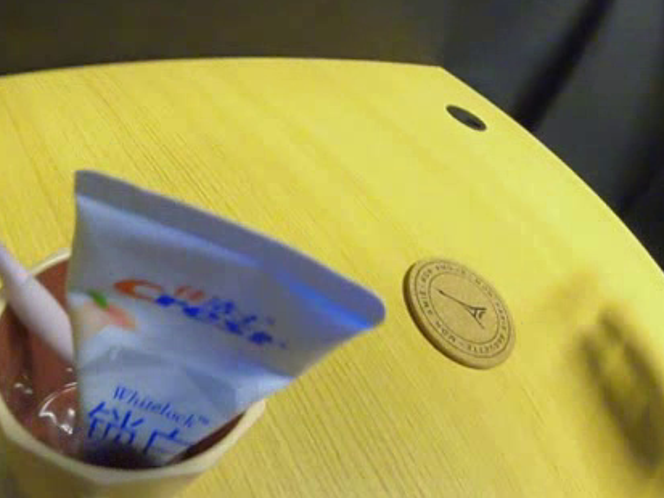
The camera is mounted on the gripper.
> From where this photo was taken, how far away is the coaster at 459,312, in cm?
That's 33.9 cm.
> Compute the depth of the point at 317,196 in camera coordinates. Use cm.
Maybe 36.3 cm.
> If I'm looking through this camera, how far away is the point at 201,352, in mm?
Approximately 88 mm.
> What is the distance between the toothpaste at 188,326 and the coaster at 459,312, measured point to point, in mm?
I'd say 280 mm.
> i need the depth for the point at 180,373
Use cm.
Looks like 9.0 cm.
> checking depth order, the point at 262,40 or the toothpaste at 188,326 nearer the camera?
the toothpaste at 188,326
